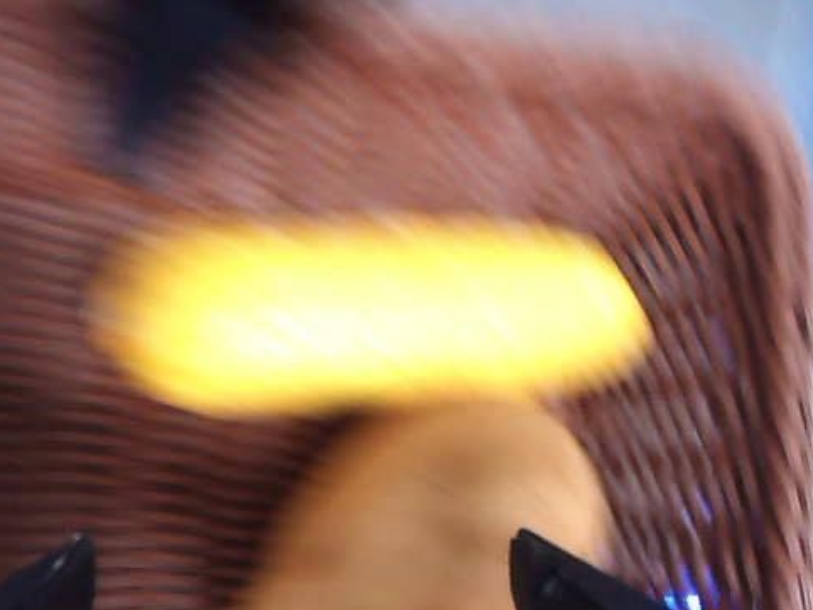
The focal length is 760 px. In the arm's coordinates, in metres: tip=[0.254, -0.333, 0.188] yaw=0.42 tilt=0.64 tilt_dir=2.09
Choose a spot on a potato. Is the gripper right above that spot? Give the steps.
Potato: at (419, 580)
Where the gripper would land: (318, 572)
Offset right in the image ≈ 0.022 m
Offset up in the image ≈ -0.002 m
Image right, in the arm's axes = (cos(yaw), sin(yaw)) = (cos(0.42), sin(0.42)) = (0.913, 0.408)
Image up, in the arm's axes = (-sin(yaw), cos(yaw)) = (-0.408, 0.913)
Move = offset right · image right + offset up · image up = 0.022 · (0.913, 0.408) + (-0.002) · (-0.408, 0.913) = (0.021, 0.007) m
Goal = tip + move = (0.254, -0.333) + (0.021, 0.007) = (0.275, -0.326) m
Distance to move = √(0.021² + 0.007²) = 0.022 m
Lined up (within 0.02 m)? 0.022 ≥ 0.02, so no
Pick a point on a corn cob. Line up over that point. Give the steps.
Corn cob: at (366, 317)
Where the gripper would land: (318, 572)
Offset right in the image ≈ 0.012 m
Offset up in the image ≈ 0.054 m
Image right, in the arm's axes = (cos(yaw), sin(yaw)) = (cos(0.42), sin(0.42)) = (0.913, 0.408)
Image up, in the arm's axes = (-sin(yaw), cos(yaw)) = (-0.408, 0.913)
Move = offset right · image right + offset up · image up = 0.012 · (0.913, 0.408) + 0.054 · (-0.408, 0.913) = (-0.011, 0.054) m
Goal = tip + move = (0.254, -0.333) + (-0.011, 0.054) = (0.243, -0.279) m
Distance to move = √((-0.011)² + 0.054²) = 0.055 m
Already lined up (within 0.02 m)? 0.055 ≥ 0.02, so no
